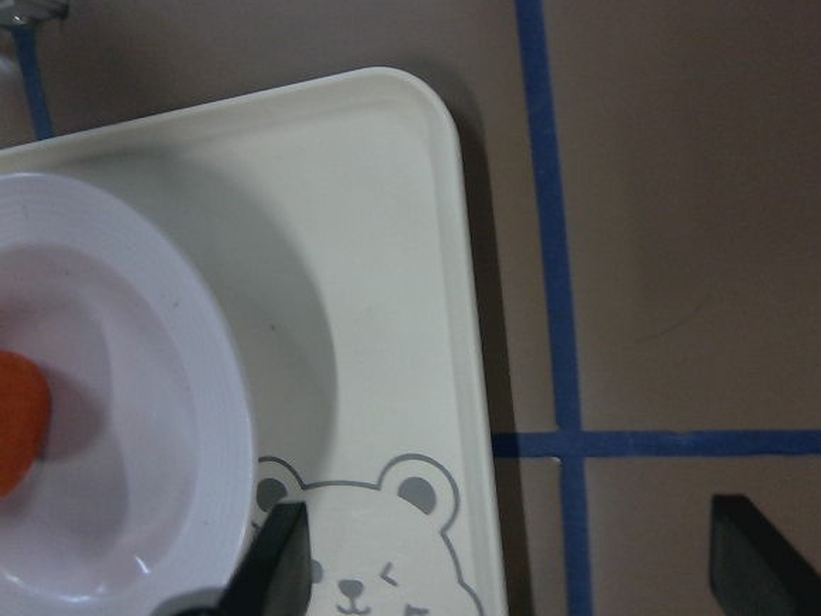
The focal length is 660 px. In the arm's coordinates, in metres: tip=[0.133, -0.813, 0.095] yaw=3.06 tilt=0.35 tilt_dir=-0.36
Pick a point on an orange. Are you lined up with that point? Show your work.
Orange: at (23, 385)
Where the gripper would land: (571, 431)
Gap right in the picture ~ -0.254 m
Gap up in the picture ~ 0.011 m
Picture right, in the arm's axes = (cos(yaw), sin(yaw)) = (cos(3.06), sin(3.06)) = (-0.997, 0.082)
Picture up, in the arm's axes = (-sin(yaw), cos(yaw)) = (-0.082, -0.997)
Move = gap right * picture right + gap up * picture up = -0.254 * (-0.997, 0.082) + 0.011 * (-0.082, -0.997) = (0.252, -0.032) m
Target = tip + move = (0.133, -0.813) + (0.252, -0.032) = (0.385, -0.845) m
Length of the move = sqrt(0.252**2 + (-0.032)**2) = 0.254 m
Lined up (within 0.02 m)? 0.254 >= 0.02, so no
